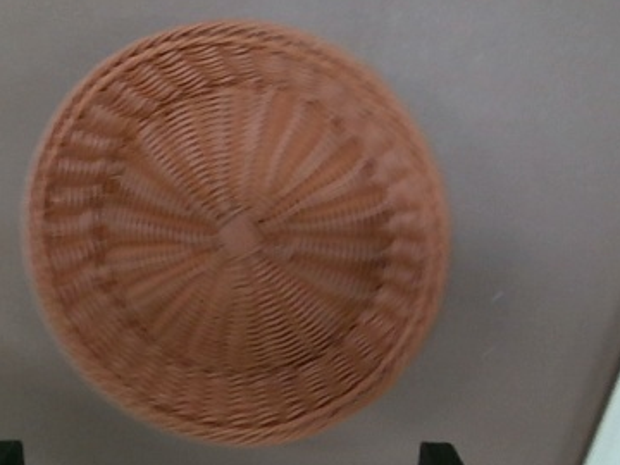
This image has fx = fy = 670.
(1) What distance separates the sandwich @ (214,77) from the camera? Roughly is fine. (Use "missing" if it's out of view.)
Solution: missing
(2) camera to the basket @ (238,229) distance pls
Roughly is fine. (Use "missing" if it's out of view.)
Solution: around 0.49 m
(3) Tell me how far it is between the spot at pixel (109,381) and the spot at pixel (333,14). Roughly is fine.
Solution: around 0.31 m
